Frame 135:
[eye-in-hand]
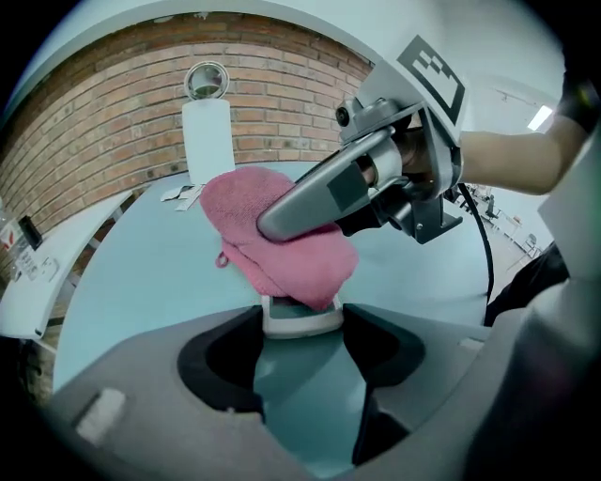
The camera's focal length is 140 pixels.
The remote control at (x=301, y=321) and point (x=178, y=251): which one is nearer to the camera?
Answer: the remote control at (x=301, y=321)
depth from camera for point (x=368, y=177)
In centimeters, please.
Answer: 9.7 centimeters
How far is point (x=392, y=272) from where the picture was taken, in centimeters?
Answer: 14.0 centimeters
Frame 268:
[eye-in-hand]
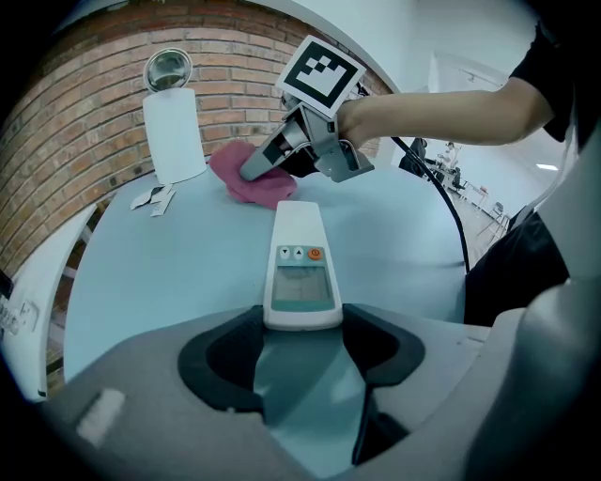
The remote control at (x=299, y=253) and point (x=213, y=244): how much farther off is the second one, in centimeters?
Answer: 2.9 centimeters
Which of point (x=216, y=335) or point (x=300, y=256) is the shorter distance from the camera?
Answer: point (x=216, y=335)
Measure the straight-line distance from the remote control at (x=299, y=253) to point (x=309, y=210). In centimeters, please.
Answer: 5.3 centimeters
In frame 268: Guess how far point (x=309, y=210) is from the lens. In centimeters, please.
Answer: 14.8 centimeters
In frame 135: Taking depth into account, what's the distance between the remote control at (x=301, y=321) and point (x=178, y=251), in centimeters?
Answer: 16.8 centimeters
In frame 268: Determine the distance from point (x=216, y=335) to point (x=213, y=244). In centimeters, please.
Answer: 12.2 centimeters
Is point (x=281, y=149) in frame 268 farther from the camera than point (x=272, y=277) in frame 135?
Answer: yes
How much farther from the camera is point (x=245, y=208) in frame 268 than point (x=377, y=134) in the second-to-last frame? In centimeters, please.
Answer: 12.5 centimeters
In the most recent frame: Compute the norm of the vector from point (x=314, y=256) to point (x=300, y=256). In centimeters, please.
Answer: 1.1 centimeters
